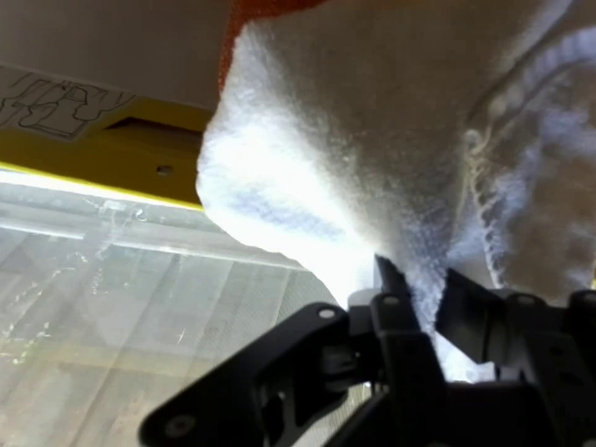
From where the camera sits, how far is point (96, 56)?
0.356 metres

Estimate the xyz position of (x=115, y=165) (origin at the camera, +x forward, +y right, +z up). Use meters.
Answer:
(0.280, -0.108, 0.035)

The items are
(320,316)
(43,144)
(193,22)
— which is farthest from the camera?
(193,22)

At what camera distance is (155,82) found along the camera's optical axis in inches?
13.42

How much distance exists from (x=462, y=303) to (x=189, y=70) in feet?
0.957

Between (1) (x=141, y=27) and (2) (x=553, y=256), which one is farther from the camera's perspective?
(1) (x=141, y=27)

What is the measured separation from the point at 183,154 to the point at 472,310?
0.699 ft

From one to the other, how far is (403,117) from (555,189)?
0.058 m

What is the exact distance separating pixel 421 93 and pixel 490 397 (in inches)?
3.97

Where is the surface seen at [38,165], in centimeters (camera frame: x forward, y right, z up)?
(27.4, -14.8, 3.3)

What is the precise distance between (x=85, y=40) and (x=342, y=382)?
0.356m

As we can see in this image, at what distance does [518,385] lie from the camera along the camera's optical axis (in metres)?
0.091

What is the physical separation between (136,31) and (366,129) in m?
0.305

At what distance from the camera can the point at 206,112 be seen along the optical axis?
321 millimetres

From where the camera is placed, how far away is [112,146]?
0.955 feet

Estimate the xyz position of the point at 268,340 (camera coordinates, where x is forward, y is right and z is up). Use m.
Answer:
(0.111, -0.007, -0.028)

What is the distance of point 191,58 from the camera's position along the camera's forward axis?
36.6 cm

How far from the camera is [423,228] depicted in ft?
0.478

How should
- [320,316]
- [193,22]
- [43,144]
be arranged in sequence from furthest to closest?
[193,22]
[43,144]
[320,316]

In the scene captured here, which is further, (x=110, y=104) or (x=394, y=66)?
(x=110, y=104)

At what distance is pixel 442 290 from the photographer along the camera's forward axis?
144 millimetres

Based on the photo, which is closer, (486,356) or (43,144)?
(486,356)

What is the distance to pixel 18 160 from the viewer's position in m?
0.275
